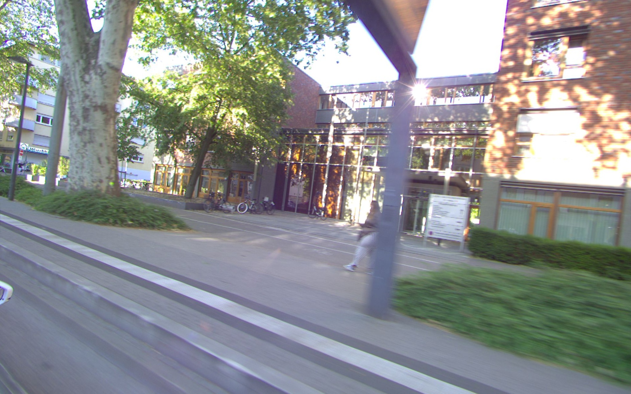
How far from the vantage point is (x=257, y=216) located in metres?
20.3

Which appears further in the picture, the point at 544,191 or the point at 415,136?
the point at 544,191

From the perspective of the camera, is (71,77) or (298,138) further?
(298,138)

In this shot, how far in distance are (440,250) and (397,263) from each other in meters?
10.7

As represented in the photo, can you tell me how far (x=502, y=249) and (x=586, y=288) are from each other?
867 centimetres

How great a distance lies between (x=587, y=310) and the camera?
3.81m

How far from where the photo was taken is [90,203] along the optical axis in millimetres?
8490

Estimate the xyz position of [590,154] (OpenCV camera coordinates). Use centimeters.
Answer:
(1035, -186, 1229)

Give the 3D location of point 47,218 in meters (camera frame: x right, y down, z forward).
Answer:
(-6.47, 0.30, 7.78)

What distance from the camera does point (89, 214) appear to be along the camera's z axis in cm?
833

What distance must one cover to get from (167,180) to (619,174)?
38432mm

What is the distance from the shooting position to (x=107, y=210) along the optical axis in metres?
8.45

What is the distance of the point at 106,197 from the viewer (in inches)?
357

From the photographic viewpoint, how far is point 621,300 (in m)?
3.64

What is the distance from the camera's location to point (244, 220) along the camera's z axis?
16.7 m

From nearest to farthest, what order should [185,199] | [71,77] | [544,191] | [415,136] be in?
[415,136] < [71,77] < [544,191] < [185,199]

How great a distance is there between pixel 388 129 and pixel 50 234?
6281 mm

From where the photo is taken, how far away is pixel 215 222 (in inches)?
561

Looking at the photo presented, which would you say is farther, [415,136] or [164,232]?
[164,232]

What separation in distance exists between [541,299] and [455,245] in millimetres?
13562

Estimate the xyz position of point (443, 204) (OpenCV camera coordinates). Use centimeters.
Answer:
(545, -7, 1395)

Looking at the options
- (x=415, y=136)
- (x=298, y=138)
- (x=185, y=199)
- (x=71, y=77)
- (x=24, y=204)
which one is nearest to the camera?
(x=415, y=136)

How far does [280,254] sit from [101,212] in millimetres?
4742
